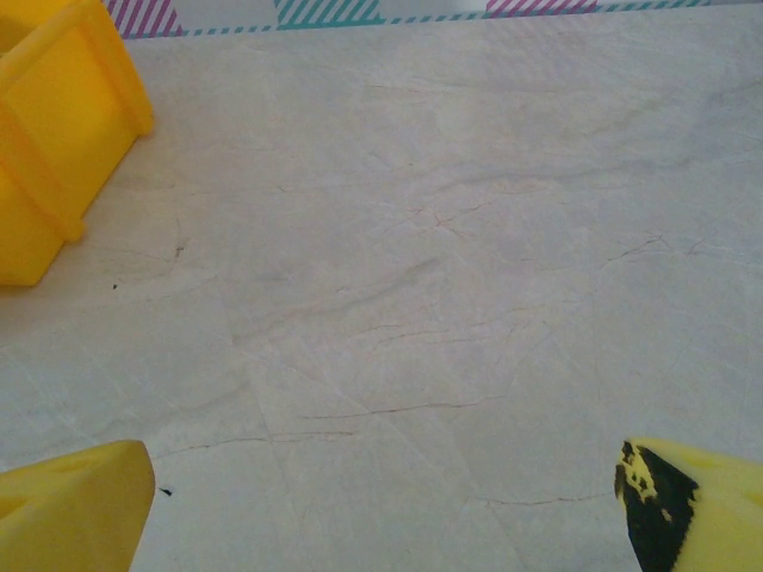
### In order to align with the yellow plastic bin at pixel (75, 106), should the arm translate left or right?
left

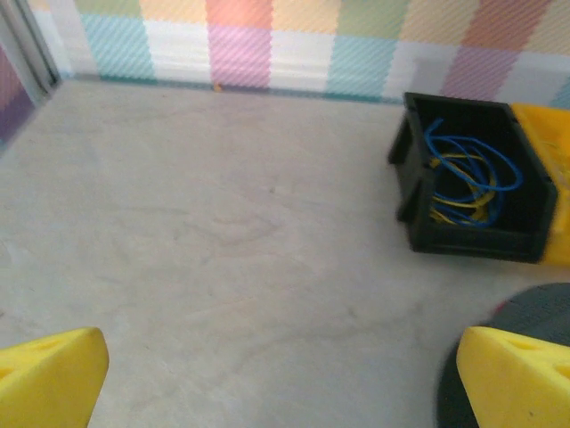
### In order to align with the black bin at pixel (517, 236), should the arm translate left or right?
right

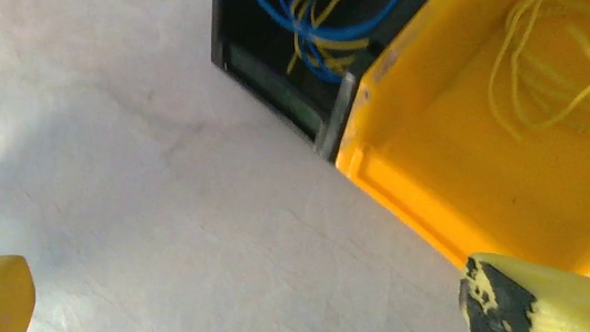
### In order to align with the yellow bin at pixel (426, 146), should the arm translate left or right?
right

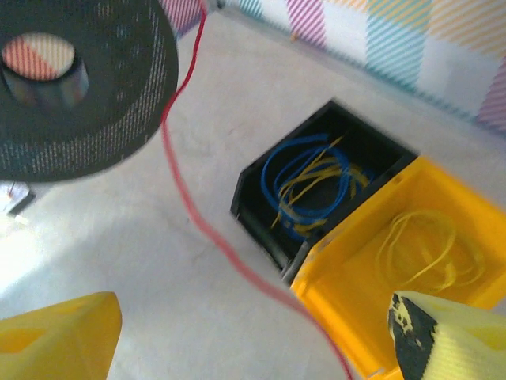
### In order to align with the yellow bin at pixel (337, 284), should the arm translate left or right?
right

